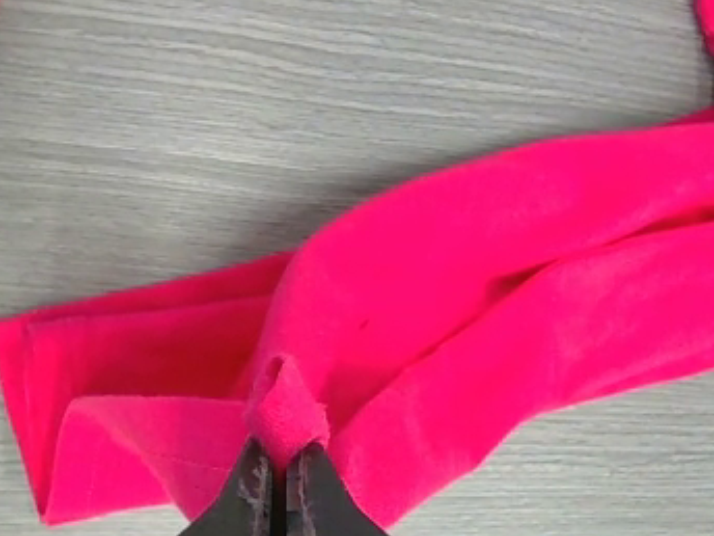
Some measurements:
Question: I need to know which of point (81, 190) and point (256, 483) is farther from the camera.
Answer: Point (81, 190)

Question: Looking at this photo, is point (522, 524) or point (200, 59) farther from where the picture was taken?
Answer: Point (522, 524)

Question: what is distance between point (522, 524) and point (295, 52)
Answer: Roughly 8.7 inches

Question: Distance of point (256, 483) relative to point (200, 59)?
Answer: Roughly 8.8 inches

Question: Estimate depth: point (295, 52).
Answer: Roughly 12.4 inches

